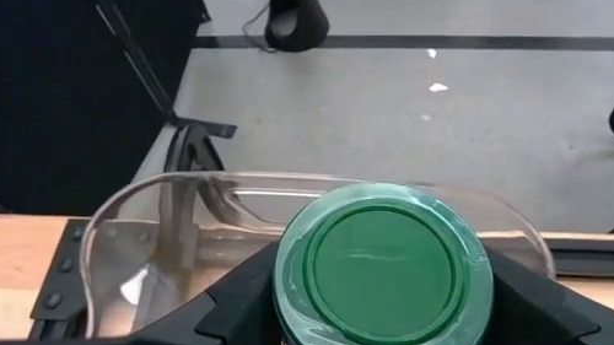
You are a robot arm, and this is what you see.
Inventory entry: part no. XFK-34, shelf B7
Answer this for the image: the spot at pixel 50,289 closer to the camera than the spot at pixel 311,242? No
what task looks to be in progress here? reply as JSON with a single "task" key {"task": "handling a green-lidded container over or near a clear plastic bin"}
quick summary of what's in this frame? A round container with a green lid sits close to the camera in front of a clear plastic bin on a wooden surface, with a grey floor beyond.
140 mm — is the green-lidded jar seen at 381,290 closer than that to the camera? Yes
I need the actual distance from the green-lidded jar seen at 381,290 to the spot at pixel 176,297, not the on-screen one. Around 190 mm, point to point.
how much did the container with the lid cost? Can't tell its price from the photo.
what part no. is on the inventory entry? Part no. XFK-34
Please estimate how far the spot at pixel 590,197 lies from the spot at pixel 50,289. Around 1355 mm.
